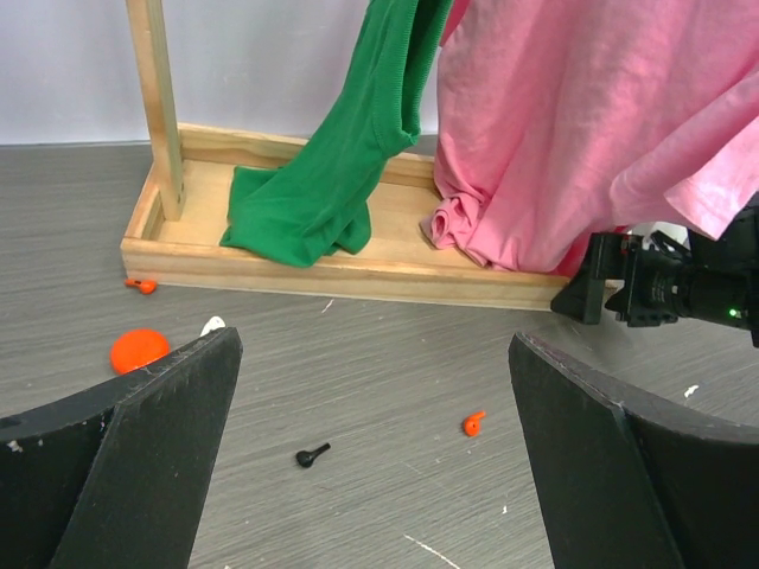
The pink garment at pixel (597,115) is positioned to the gripper's right.
